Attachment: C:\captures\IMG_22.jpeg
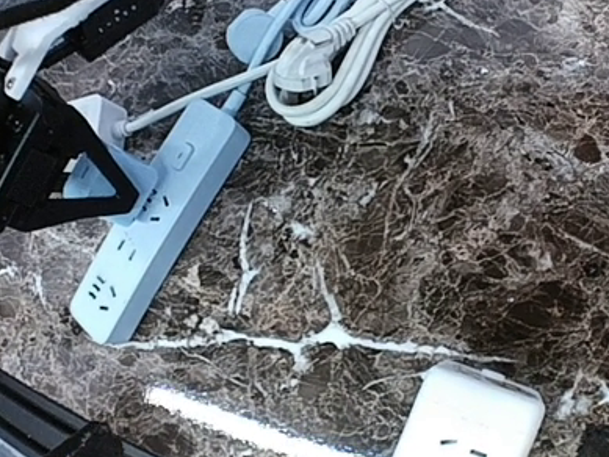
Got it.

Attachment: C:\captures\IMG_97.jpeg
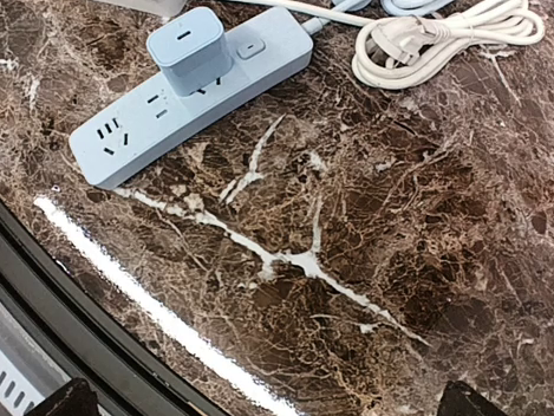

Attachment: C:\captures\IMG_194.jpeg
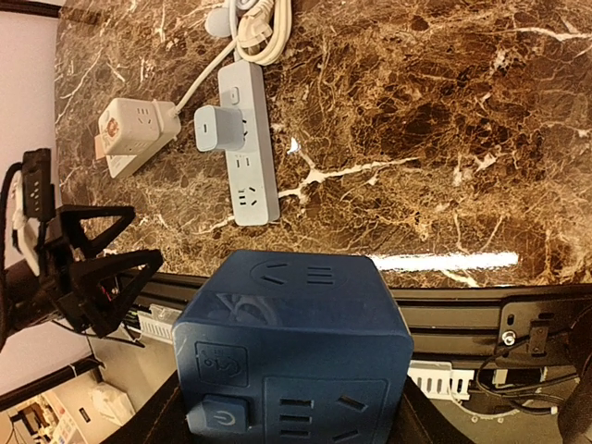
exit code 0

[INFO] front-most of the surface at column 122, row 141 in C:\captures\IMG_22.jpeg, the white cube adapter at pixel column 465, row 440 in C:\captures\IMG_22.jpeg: white cube adapter at pixel column 465, row 440 in C:\captures\IMG_22.jpeg
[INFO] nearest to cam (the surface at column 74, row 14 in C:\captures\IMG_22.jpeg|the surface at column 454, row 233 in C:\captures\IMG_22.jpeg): surface at column 74, row 14 in C:\captures\IMG_22.jpeg
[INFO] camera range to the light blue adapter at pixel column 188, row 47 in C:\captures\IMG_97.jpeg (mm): 205
